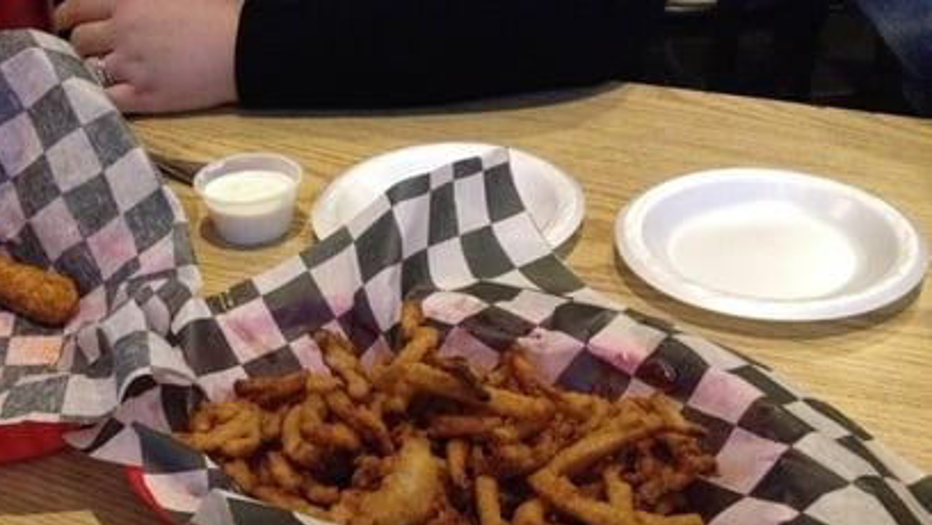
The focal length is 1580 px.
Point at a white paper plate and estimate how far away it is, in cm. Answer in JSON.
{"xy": [770, 245], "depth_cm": 75.2}
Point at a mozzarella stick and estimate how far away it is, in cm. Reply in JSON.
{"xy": [12, 286], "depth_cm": 74.2}
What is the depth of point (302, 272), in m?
0.693
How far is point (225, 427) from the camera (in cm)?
62.2
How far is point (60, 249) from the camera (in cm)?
76.5
